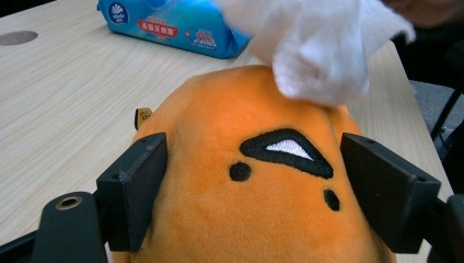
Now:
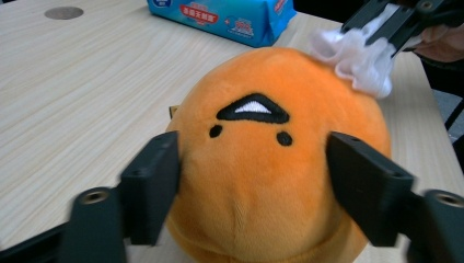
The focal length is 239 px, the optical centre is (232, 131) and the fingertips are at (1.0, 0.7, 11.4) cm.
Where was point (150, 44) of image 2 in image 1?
[105, 64]
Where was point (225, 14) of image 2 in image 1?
[185, 26]
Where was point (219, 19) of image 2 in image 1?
[179, 31]
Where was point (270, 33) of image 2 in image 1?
[234, 42]
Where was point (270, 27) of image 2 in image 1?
[233, 36]
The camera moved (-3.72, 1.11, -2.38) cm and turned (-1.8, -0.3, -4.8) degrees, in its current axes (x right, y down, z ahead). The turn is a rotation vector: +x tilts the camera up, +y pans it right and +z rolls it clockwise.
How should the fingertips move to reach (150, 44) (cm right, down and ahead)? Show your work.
In image 1: (105, 64)
Lens distortion: small
With the camera's turn undone = (105, 64) rotated by (1.8, 0.3, 4.8) degrees = (112, 46)
Disparity in x = 112 − 150 = -38 px
Pixels from centre = 112 − 232 = -120 px
Depth = (focal length × move right − pixels from centre × move ahead) / disparity = (239 × (-3.72) − (-120) × (-2.38)) / (-38) = (-889.08 − 285.6) / (-38) = -1174.68 / (-38) = 30.9 cm
Right of the camera ≈ -10.6 cm
Down from the camera ≈ -11.4 cm
Offset = (right, down, depth) − fingertips = (-10.6, -11.4, 30.9) − (1.0, 0.7, 11.4) = (-11.6, -12.1, 19.5) cm
Between the fingers? no
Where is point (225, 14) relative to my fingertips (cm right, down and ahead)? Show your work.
In image 1: (185, 26)
Lens distortion: small
With the camera's turn undone = (185, 26) rotated by (1.8, 0.3, 4.8) degrees = (195, 13)
Disparity in x = 195 − 225 = -30 px
Pixels from centre = 195 − 232 = -37 px
Depth = (focal length × move right − pixels from centre × move ahead) / disparity = (239 × (-3.72) − (-37) × (-2.38)) / (-30) = (-889.08 − 88.06) / (-30) = -977.14 / (-30) = 32.6 cm
Right of the camera ≈ -0.8 cm
Down from the camera ≈ -16.1 cm
Offset = (right, down, depth) − fingertips = (-0.8, -16.1, 32.6) − (1.0, 0.7, 11.4) = (-1.8, -16.8, 21.2) cm
Between the fingers? no
